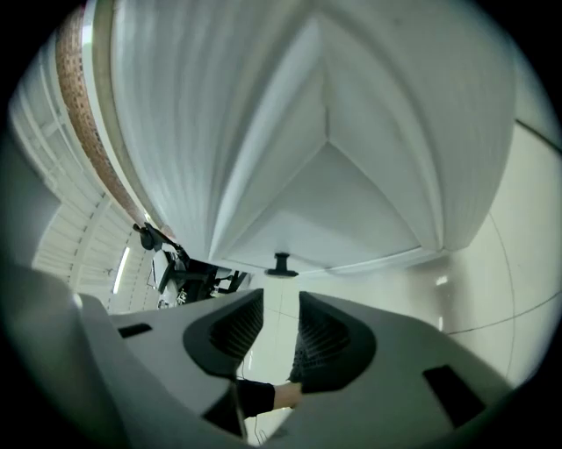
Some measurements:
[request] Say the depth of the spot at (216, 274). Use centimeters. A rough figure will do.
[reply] Along the camera's viewing axis, the spot at (216, 274) is 102 cm out.
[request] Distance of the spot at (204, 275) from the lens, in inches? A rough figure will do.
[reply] The camera is separated from the spot at (204, 275) by 32 in.
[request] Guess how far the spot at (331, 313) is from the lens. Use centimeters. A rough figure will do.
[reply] The spot at (331, 313) lies at roughly 7 cm from the camera.
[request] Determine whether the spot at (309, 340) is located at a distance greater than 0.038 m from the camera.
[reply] Yes.
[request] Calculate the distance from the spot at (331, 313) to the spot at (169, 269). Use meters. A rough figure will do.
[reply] The real-world distance between the spot at (331, 313) and the spot at (169, 269) is approximately 0.99 m.
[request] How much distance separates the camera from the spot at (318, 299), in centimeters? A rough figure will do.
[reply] Looking through the camera, the spot at (318, 299) is about 9 cm away.
